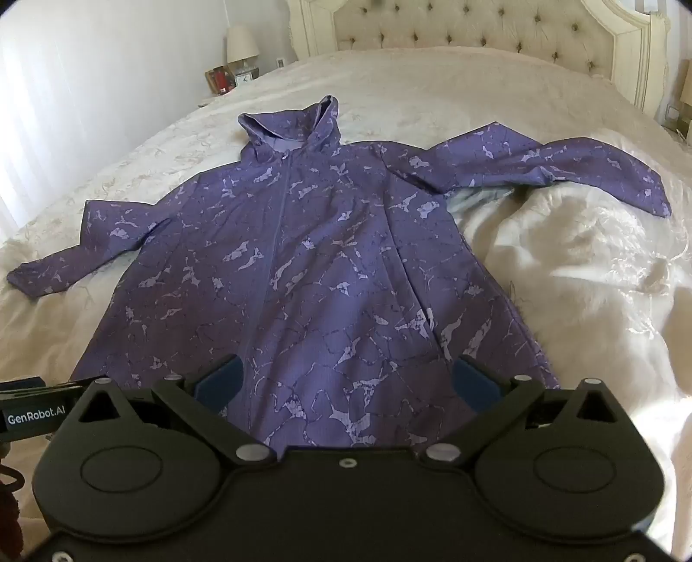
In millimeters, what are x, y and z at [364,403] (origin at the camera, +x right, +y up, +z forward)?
(7, -81, 210)

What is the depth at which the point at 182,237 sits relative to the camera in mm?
395

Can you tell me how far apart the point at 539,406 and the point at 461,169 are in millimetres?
335

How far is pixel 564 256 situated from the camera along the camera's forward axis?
0.769ft

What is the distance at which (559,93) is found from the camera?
24.46 inches

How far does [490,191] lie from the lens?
36.3 centimetres

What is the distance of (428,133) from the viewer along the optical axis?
533 millimetres

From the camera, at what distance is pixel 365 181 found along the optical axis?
41.8 cm

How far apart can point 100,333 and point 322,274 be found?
0.27 meters

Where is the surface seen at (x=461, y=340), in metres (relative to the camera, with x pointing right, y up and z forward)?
(0.080, -0.041, 0.230)

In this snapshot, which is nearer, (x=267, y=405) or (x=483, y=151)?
(x=267, y=405)

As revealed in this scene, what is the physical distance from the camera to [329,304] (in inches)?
10.62

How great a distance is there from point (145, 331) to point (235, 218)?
0.20m

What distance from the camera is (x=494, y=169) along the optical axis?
13.77 inches

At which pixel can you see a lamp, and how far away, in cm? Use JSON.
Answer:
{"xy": [242, 45], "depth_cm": 135.4}

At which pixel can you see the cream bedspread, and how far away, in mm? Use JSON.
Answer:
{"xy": [583, 268], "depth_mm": 212}

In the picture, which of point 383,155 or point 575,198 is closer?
point 575,198

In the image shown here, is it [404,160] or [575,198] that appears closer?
[575,198]

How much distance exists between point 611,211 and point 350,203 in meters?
0.32
